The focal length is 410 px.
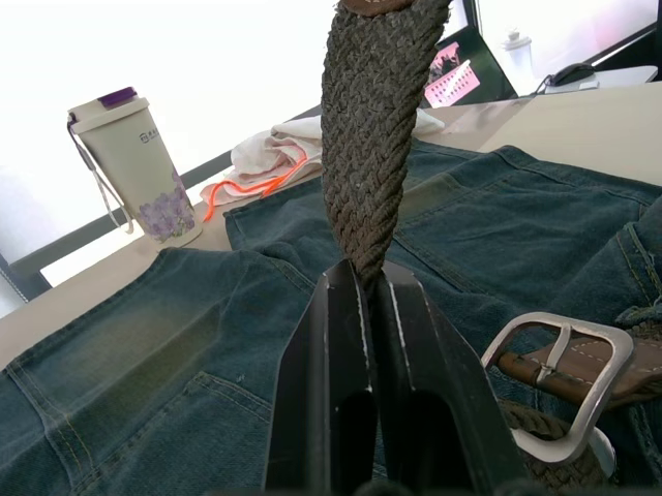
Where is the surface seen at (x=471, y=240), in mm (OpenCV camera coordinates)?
(109, -4, 306)

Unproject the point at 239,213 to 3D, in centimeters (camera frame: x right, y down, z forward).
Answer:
(-10.8, -3.9, 49.9)

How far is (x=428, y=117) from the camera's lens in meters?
0.567

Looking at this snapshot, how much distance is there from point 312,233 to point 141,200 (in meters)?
0.226

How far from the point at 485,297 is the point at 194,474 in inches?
7.35

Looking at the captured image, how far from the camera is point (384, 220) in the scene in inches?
3.17

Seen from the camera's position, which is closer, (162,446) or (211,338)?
(162,446)

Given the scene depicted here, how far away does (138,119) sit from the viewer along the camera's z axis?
45.4 centimetres

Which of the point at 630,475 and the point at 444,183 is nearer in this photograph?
the point at 630,475

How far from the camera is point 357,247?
0.086 m

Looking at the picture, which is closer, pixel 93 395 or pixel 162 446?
pixel 162 446

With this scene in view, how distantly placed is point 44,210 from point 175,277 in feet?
1.399

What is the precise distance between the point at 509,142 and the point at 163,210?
41.6 centimetres

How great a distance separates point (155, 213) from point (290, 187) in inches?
7.01

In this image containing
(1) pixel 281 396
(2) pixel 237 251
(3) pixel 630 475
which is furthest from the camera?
(2) pixel 237 251

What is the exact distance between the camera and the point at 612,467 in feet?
0.430

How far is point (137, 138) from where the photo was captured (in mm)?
454

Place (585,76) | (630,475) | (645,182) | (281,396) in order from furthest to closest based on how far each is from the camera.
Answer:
(585,76), (645,182), (630,475), (281,396)

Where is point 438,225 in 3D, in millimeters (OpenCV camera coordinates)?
(92, -16, 336)

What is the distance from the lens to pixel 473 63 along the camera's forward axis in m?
1.067

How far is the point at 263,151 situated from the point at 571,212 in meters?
0.457

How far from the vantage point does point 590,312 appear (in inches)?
7.70

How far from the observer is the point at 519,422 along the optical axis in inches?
4.94
